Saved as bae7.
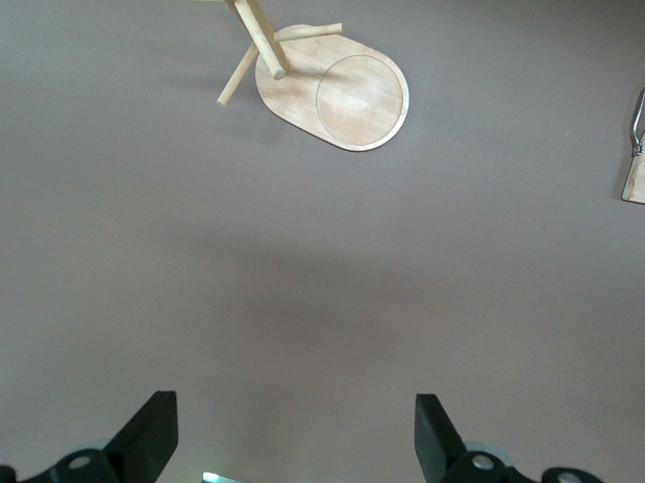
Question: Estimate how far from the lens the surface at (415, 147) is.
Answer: It's roughly 567 mm from the lens.

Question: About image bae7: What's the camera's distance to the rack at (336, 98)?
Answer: 559 mm.

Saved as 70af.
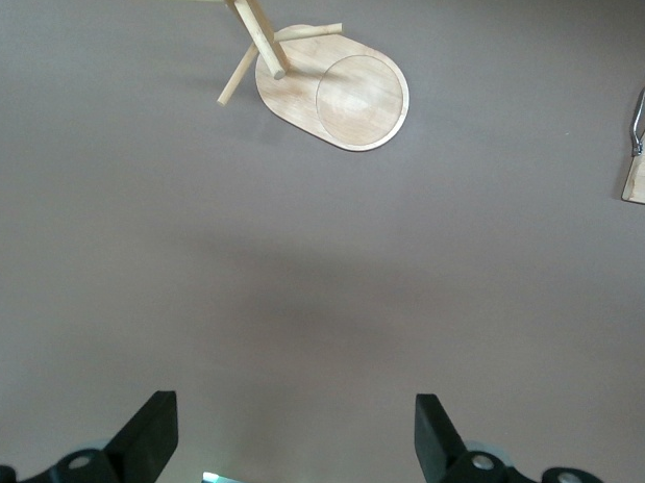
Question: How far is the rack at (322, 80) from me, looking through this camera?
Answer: 556 mm, roughly.

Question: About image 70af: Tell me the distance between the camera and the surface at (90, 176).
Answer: Looks like 602 mm.

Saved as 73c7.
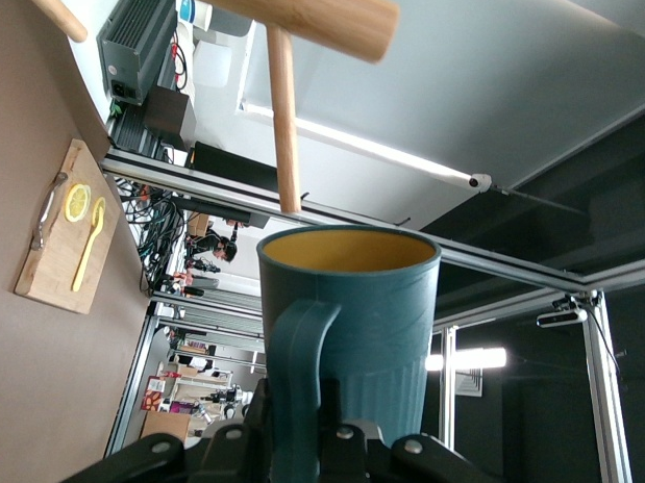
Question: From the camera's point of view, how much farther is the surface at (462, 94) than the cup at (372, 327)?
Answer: By about 3023 mm.

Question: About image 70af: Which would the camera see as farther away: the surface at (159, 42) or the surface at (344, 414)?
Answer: Farther: the surface at (344, 414)

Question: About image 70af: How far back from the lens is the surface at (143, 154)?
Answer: The surface at (143, 154) sits about 591 mm away.

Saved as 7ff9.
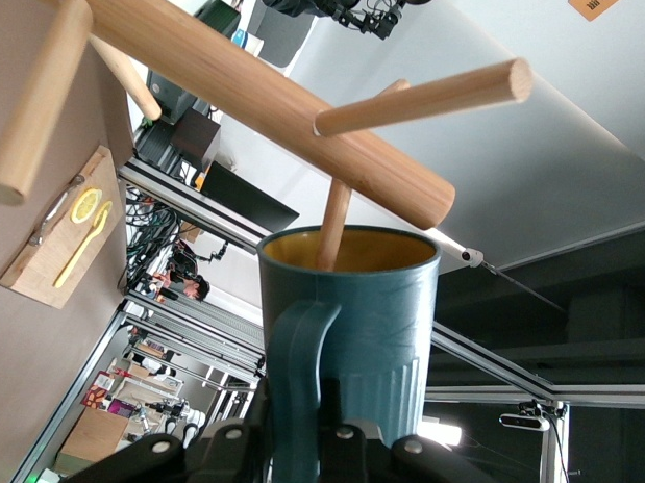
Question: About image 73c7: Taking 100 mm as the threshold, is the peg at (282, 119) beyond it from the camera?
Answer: yep

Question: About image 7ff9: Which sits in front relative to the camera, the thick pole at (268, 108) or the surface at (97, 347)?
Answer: Pretty sure it's the thick pole at (268, 108).

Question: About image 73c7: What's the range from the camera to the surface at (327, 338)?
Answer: Around 139 mm.

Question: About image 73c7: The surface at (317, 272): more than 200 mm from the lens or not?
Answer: nope

